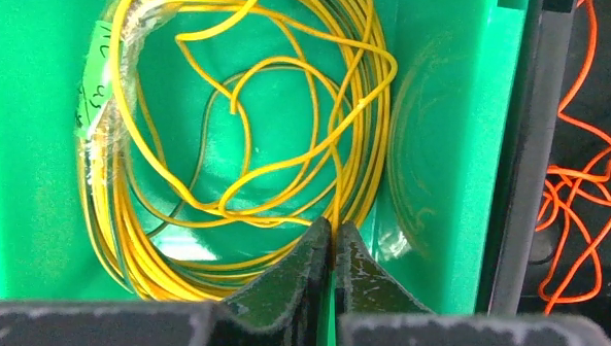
**Question:** What's the depth to the spot at 80,246 (cm)? Round it. Tell me briefly.
**Answer:** Somewhere near 14 centimeters.

**Question:** Checking: how far is the spot at 38,290 from my camera right now (cm)? Round it. Tell me briefly.
**Answer:** The spot at 38,290 sits about 12 centimeters away.

**Question:** Compute the depth of the spot at 235,69 in camera coordinates. (in cm) Round it. Tell me briefly.
**Answer:** Around 17 centimeters.

**Question:** The spot at 369,156: less than 42 centimeters from camera?
**Answer:** yes

**Question:** Can you tell how far the spot at 11,31 is from the camera (cm)? Round it. Tell me briefly.
**Answer:** Around 10 centimeters.

